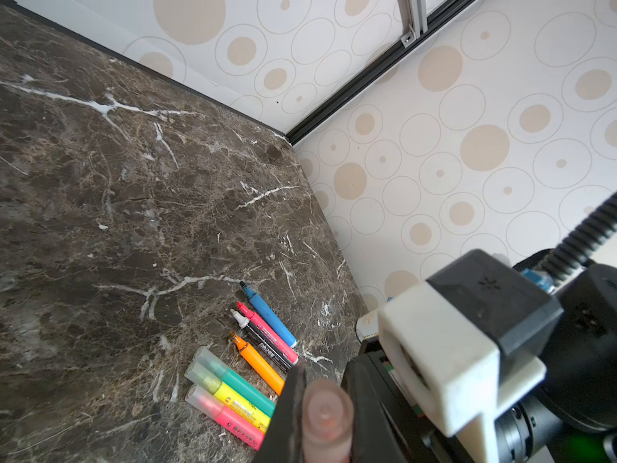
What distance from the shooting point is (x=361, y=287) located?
78.5cm

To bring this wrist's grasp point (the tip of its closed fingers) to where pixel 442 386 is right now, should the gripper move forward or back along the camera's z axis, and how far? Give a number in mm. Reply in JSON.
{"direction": "back", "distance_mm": 29}

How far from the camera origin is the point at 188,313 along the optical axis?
0.295 metres

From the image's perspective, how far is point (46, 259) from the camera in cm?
22.1

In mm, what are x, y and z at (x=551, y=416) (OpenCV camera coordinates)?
(141, 100, 141)

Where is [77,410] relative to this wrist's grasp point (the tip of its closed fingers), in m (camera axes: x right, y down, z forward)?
(-0.172, 0.070, 0.102)

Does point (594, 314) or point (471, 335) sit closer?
point (471, 335)

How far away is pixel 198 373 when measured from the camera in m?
0.264

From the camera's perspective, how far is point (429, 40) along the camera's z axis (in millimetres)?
652

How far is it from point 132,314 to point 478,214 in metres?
0.715

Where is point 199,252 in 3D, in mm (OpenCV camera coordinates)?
(-139, 25, 344)

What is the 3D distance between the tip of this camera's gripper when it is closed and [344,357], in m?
0.453

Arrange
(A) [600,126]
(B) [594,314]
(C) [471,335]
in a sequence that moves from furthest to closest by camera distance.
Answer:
(A) [600,126]
(B) [594,314]
(C) [471,335]

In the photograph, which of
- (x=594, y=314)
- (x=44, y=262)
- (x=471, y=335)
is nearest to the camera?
(x=471, y=335)

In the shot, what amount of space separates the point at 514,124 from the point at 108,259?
797 millimetres

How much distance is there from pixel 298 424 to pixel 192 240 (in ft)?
1.032

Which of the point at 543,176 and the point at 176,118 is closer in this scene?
the point at 176,118

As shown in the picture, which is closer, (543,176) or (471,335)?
(471,335)

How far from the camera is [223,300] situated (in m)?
0.340

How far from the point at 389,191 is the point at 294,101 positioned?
0.351 m

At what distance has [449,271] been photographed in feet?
0.290

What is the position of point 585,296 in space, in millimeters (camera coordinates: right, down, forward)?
(130, 28, 113)

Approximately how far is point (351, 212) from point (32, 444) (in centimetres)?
70.4

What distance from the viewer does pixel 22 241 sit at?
0.215m

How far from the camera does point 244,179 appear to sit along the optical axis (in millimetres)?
498

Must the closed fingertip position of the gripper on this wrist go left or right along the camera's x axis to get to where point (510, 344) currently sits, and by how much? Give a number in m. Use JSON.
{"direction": "right", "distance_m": 0.050}

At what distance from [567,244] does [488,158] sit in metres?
0.641
